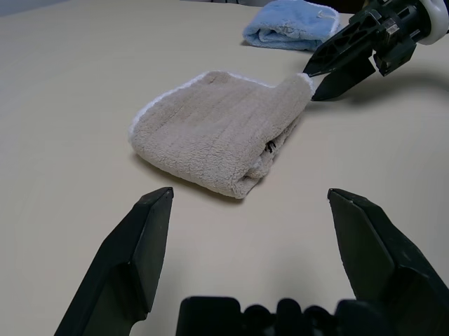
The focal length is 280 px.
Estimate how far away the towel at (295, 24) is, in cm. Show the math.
Actual span ≈ 15.5 cm
Edges: (251, 21), (339, 27)
Apparent span = √((339 − 251)² + (27 − 21)²) = 88 px
Depth = focal length × actual span ÷ apparent span = 280 × 15.5 ÷ 88 = 49.3 cm
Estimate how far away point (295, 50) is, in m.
0.504
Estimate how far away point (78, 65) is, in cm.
50.4
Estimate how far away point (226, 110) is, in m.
0.273
